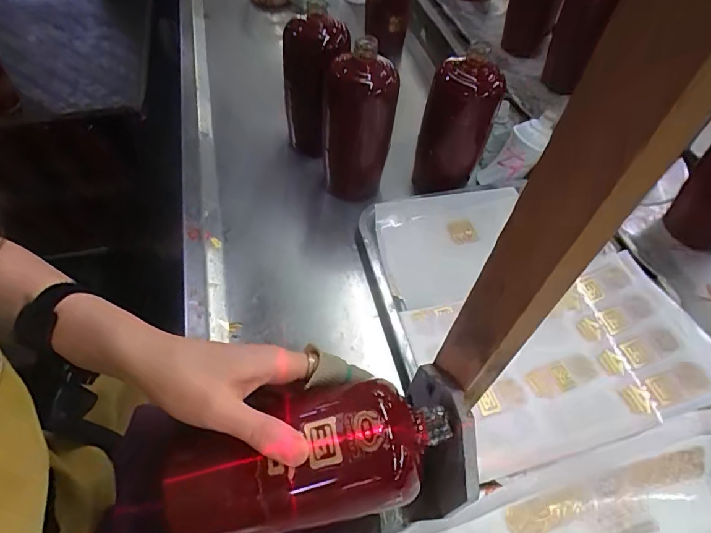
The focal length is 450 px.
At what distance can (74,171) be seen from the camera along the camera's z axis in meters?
1.01

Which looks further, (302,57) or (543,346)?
(302,57)

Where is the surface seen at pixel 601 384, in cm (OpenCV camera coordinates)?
(24.1, 11.6, 43.9)

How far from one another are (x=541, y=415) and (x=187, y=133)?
58.0cm

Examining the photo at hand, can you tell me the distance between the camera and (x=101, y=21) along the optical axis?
3.951ft

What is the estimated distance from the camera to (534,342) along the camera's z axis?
0.47 m

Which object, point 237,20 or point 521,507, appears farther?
point 237,20

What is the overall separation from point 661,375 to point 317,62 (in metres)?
0.49

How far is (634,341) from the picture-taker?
450 millimetres

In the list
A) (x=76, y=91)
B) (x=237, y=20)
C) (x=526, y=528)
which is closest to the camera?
(x=526, y=528)

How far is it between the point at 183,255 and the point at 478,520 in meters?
0.40

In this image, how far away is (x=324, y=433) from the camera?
10.91 inches

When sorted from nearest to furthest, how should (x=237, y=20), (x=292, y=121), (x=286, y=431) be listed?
1. (x=286, y=431)
2. (x=292, y=121)
3. (x=237, y=20)

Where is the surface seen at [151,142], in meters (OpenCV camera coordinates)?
(-0.457, -0.277, 1.001)

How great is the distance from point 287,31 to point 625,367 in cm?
52.2

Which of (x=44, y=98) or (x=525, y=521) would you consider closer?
(x=525, y=521)

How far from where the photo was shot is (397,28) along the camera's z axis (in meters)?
0.80

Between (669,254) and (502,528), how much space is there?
0.39 metres

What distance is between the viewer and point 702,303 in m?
0.49

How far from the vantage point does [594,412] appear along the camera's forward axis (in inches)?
16.50

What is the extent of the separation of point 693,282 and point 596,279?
10.8 cm

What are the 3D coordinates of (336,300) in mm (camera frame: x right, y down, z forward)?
(-20, 37, 483)

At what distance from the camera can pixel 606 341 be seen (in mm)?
462
